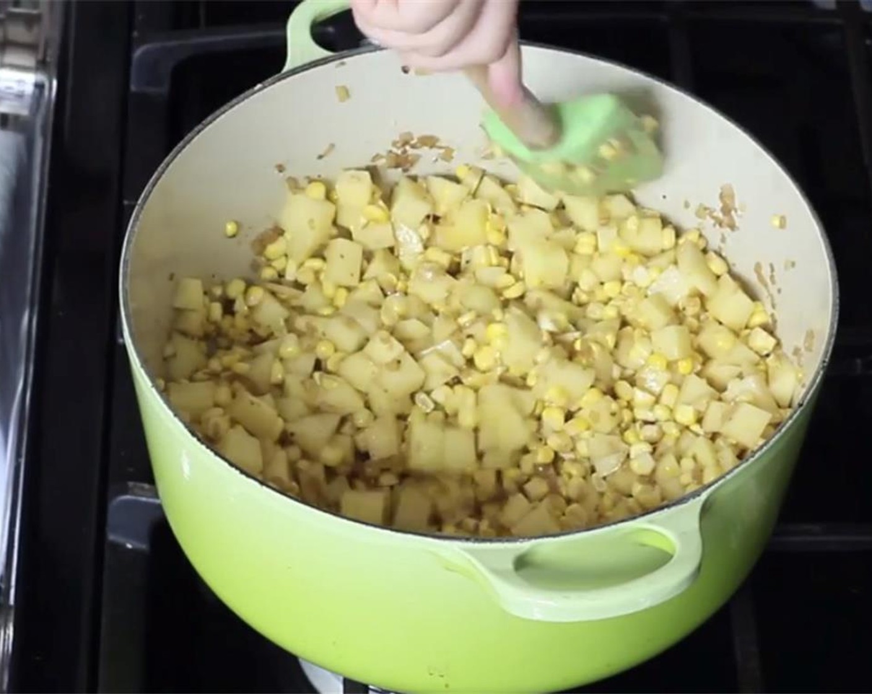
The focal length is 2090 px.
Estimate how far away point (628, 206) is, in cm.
93.8
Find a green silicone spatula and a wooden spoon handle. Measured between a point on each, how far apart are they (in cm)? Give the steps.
Green silicone spatula: pixel (574, 140), depth ≈ 87.3 cm
Wooden spoon handle: pixel (519, 114), depth ≈ 81.7 cm
Gap in the image plane ≈ 2.5 cm
Depth gap = 87.3 − 81.7 = 5.6 cm
Total distance = √(gap in the image plane² + depth gap²) = √(2.5² + 5.6²) = 6.1 cm
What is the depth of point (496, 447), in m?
0.87
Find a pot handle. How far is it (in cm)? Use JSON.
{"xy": [599, 597], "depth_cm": 69.9}
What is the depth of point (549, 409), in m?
0.88
